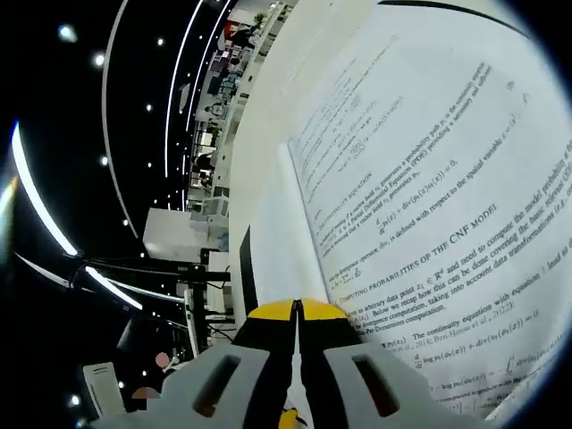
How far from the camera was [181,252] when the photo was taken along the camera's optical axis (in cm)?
397.1

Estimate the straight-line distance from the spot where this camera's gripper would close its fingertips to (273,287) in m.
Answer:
0.078

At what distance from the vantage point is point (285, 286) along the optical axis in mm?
168

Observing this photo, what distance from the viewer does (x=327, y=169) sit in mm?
119

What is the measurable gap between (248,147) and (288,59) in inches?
10.08

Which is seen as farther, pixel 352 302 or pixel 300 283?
pixel 300 283

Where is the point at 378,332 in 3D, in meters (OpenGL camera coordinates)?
(0.038, -0.051, -0.068)

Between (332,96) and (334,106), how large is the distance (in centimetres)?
1.2

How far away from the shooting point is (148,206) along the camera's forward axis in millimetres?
3860

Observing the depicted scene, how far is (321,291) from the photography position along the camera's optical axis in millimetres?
113

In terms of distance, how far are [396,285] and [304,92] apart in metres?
0.223

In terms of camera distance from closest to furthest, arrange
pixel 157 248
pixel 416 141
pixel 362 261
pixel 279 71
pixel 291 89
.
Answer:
pixel 416 141, pixel 362 261, pixel 291 89, pixel 279 71, pixel 157 248

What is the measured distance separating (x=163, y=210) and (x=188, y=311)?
4.743m

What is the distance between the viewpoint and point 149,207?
390.1 cm

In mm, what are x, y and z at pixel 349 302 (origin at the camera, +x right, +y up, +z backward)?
(29, -44, -89)

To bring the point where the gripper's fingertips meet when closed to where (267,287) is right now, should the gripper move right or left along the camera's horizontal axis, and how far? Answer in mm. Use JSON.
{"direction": "left", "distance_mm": 36}

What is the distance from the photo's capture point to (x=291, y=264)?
15.8cm

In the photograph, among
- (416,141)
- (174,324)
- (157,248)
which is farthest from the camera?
(157,248)

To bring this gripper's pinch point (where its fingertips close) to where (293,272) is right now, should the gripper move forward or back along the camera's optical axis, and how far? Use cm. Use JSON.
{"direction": "forward", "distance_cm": 2.7}

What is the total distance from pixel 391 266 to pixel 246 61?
13.621ft

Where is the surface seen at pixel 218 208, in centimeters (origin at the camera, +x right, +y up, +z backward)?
(-129.6, 16.8, -307.8)

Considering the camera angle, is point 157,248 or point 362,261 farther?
point 157,248

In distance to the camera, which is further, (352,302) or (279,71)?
(279,71)

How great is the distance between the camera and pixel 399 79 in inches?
2.54

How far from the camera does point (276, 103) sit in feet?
0.957

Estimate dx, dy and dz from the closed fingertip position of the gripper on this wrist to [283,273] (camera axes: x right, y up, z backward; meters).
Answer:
(-0.013, 0.010, -0.048)

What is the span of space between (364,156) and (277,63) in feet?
1.464
